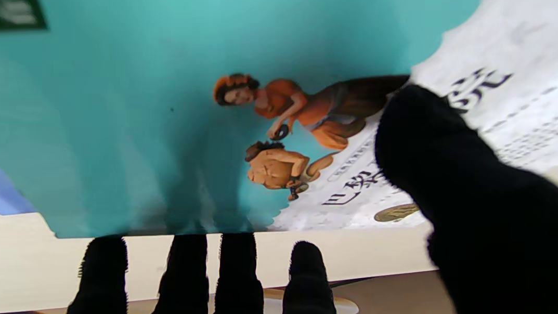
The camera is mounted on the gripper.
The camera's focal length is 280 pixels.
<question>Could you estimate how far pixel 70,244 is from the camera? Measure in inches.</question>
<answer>Somewhere near 6.7 inches.</answer>
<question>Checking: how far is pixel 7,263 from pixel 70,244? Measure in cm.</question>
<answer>I get 6.0 centimeters.</answer>
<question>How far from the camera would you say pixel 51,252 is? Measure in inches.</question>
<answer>Its depth is about 7.0 inches.</answer>
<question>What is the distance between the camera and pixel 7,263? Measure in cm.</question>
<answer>Estimated at 17.8 centimeters.</answer>
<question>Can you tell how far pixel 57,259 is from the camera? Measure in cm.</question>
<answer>Somewhere near 18.4 centimeters.</answer>
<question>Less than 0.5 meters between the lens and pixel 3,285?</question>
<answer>yes</answer>
